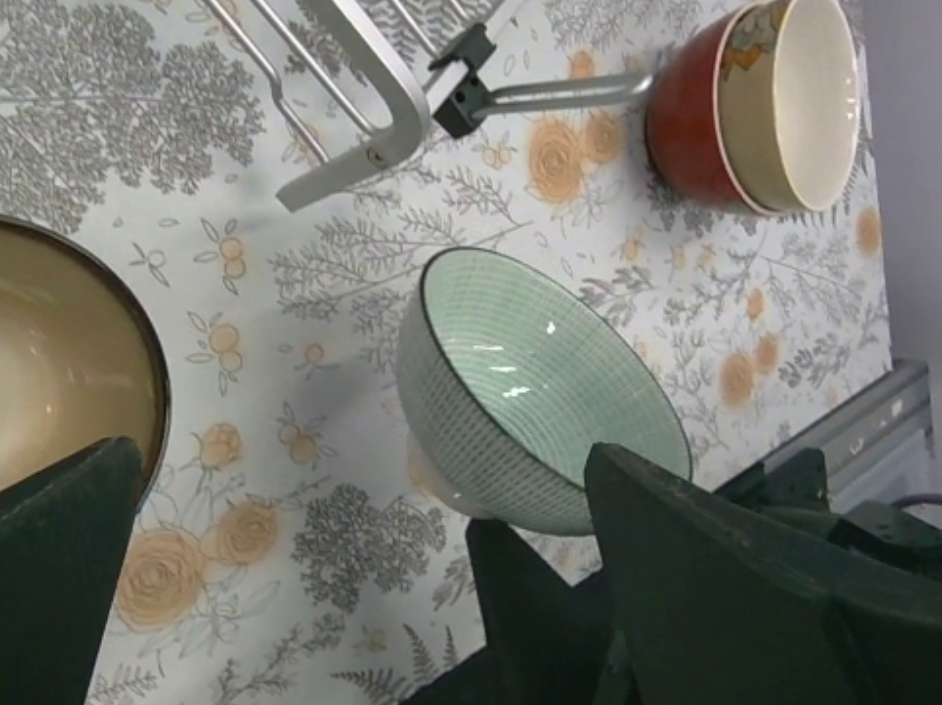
Operator: Looking at this image, which object is farther from the gripper's fingertips: the pale mint-green bowl located at [514, 377] or the beige bowl located at [770, 94]?
Robot: the beige bowl
Operator: Along the horizontal axis of the image, is the pale mint-green bowl located at [514, 377] left or right of the red bowl located at [685, 131]?
Robot: left
Operator: Which way in the image, up or down, should the robot move the red bowl located at [685, 131] to put it at the pale mint-green bowl located at [514, 377]?
Robot: down
Operator: Is the gripper's fingertip position short of the red bowl located at [685, 131] after moving 0.1 m forward? Yes or no?
Robot: yes
